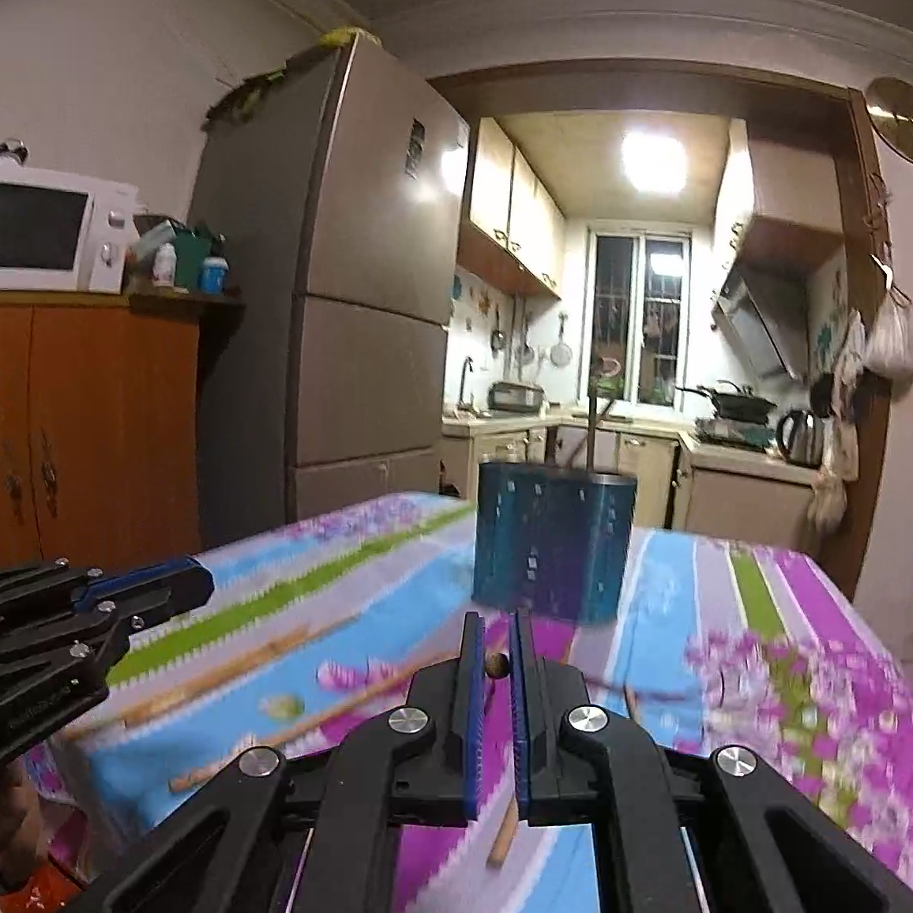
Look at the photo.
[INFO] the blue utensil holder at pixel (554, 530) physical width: 14.2 cm.
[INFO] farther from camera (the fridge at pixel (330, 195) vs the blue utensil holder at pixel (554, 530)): The fridge.
